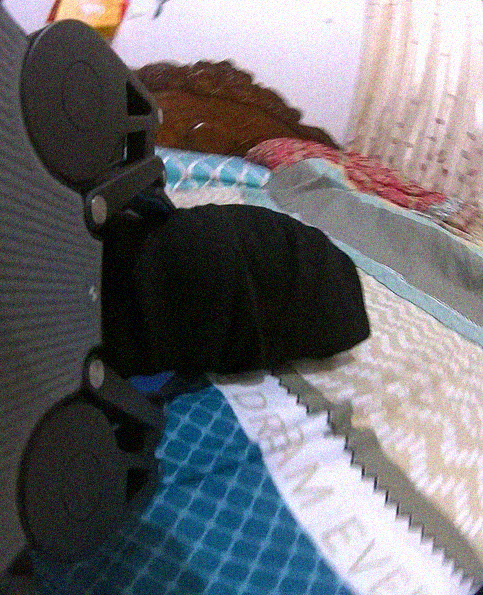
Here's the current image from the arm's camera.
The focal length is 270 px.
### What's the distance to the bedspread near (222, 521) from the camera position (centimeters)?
8.4

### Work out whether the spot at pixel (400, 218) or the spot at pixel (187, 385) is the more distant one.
spot at pixel (400, 218)

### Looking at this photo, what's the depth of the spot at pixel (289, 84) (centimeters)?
119.7

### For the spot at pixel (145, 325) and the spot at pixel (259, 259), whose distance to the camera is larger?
spot at pixel (259, 259)

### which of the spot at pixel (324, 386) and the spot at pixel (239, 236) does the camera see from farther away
spot at pixel (324, 386)

